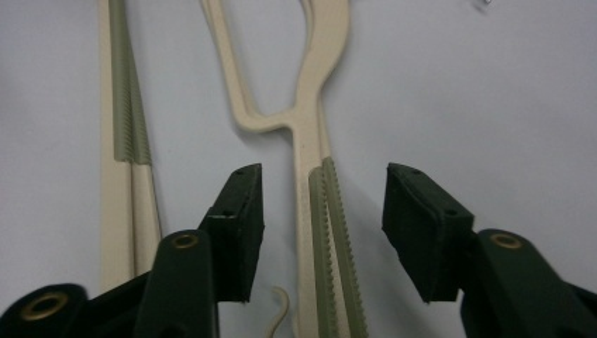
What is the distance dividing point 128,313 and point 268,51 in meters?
0.132

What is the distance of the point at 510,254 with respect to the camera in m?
0.062

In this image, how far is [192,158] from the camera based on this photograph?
0.437ft

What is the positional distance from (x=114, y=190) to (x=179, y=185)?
2.7 cm

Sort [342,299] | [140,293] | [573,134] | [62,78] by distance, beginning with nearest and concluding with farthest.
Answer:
[140,293] → [342,299] → [573,134] → [62,78]

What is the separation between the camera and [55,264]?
0.384ft

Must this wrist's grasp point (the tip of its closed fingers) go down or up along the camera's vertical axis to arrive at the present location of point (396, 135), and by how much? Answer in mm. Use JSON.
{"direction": "up", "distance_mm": 21}

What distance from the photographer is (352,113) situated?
0.141 metres

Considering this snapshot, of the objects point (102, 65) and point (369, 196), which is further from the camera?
point (102, 65)

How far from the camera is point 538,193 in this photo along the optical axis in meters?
0.123

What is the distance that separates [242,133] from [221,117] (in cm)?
1.3

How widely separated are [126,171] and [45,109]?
2.33 inches

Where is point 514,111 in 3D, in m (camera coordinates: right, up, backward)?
(0.099, 0.026, -0.139)

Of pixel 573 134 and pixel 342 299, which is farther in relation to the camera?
pixel 573 134

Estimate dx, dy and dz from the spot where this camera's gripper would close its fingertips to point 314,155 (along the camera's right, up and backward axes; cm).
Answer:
(-0.2, 1.2, -1.6)

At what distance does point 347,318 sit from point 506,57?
0.146 metres

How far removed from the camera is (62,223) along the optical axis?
12.3cm

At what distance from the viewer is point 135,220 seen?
122 millimetres

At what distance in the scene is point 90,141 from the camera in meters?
0.138

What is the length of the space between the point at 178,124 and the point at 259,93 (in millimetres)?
40

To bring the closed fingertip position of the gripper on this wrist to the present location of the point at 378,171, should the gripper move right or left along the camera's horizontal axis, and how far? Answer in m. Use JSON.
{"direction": "right", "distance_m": 0.025}

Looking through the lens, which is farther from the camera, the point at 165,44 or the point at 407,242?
the point at 165,44

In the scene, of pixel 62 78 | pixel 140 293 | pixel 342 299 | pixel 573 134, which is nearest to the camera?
pixel 140 293

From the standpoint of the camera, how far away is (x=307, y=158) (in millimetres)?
128

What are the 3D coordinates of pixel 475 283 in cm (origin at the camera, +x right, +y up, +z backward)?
(3.8, -2.5, -6.5)

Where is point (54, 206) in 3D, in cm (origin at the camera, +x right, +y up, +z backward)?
(-10.2, -1.6, -12.6)

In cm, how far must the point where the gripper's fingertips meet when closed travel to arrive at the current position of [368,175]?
2.6
